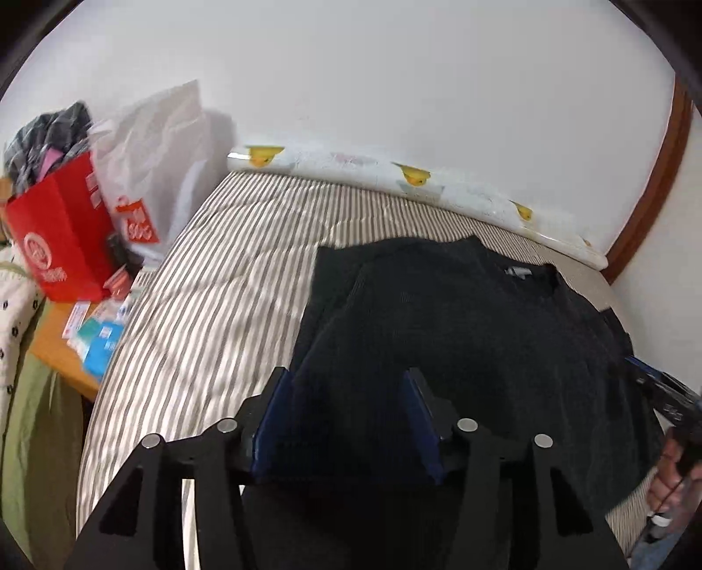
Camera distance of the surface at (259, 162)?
36.3 cm.
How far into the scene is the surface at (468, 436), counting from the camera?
6.9 cm.
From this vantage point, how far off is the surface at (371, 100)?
34.0 cm.
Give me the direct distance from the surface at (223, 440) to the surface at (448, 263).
28.2 cm.
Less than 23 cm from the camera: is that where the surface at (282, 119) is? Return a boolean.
False
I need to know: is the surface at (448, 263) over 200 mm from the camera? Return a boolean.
True
